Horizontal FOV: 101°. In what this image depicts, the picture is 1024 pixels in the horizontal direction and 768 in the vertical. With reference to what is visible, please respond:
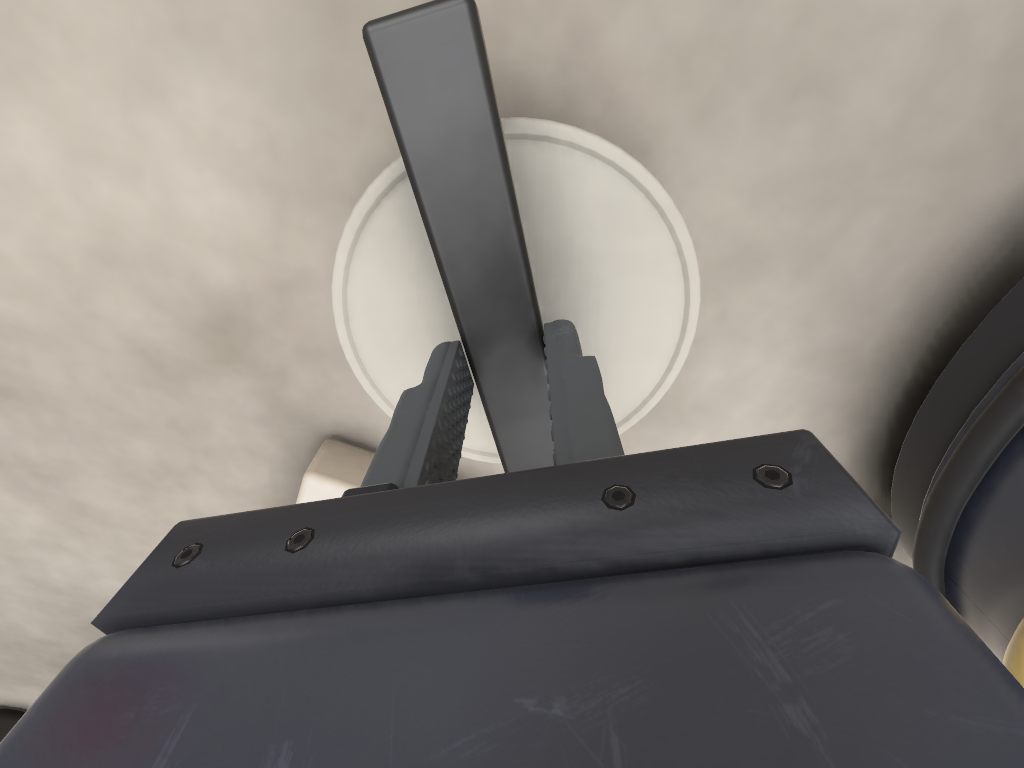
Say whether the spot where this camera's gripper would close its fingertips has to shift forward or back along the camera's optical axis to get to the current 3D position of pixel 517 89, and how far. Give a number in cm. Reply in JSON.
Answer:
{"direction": "forward", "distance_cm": 9.1}

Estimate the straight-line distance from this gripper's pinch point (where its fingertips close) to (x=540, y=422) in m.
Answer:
0.032

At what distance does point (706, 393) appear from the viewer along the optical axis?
35.8 centimetres

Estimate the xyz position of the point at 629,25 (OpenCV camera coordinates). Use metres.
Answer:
(0.064, -0.196, 0.231)

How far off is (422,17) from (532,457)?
146 millimetres

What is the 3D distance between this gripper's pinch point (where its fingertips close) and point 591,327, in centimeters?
6.0

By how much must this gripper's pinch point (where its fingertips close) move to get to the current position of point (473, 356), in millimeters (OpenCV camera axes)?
(-12, 1, -2)

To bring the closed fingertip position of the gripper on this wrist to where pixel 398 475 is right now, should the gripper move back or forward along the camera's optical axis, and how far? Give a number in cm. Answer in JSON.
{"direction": "back", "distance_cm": 6.1}

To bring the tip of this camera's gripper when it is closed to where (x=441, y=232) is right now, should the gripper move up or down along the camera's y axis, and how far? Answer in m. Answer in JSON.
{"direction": "up", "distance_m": 0.036}

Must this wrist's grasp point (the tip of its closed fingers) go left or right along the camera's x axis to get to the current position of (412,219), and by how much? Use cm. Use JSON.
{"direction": "left", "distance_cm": 3.9}

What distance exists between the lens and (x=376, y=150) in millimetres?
265

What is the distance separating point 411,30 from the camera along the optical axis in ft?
0.343

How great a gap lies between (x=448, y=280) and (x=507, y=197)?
0.105 feet

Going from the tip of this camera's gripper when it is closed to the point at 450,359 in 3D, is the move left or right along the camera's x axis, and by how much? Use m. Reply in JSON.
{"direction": "left", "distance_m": 0.019}

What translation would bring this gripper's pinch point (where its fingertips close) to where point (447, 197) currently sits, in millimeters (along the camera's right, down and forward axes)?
(-17, -45, -31)

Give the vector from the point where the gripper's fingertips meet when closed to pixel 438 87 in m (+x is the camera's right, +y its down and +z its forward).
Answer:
(-0.018, -0.067, -0.045)

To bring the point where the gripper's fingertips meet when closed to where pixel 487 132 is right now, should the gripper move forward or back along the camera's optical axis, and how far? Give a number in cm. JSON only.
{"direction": "back", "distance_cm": 4.0}

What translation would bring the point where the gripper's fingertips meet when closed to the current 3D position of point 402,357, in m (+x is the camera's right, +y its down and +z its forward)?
(-0.053, -0.002, 0.053)

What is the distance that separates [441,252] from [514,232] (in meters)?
0.024

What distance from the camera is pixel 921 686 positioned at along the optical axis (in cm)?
3.6
